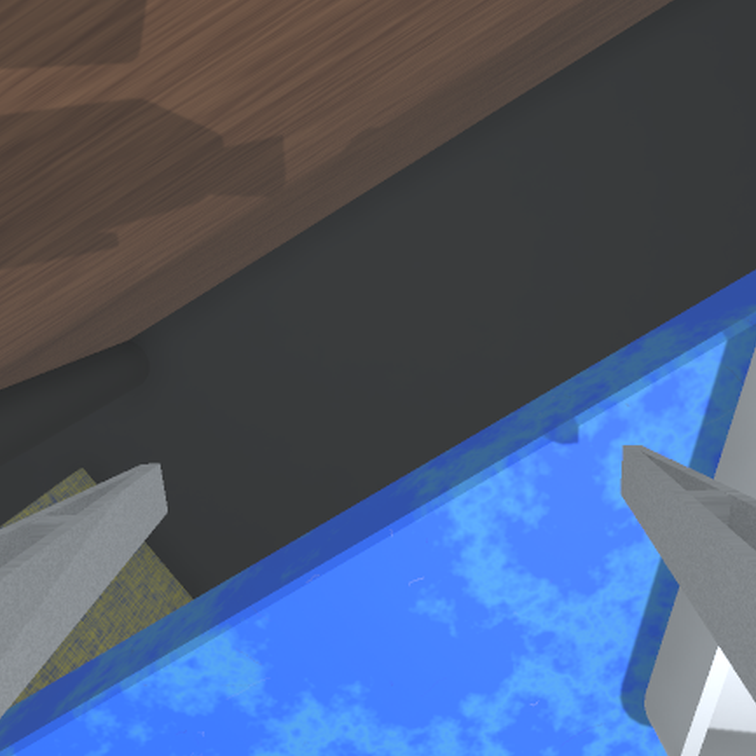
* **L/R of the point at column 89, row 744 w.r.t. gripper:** left
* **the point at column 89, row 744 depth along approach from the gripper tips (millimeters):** 11
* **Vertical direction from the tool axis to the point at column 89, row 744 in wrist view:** down
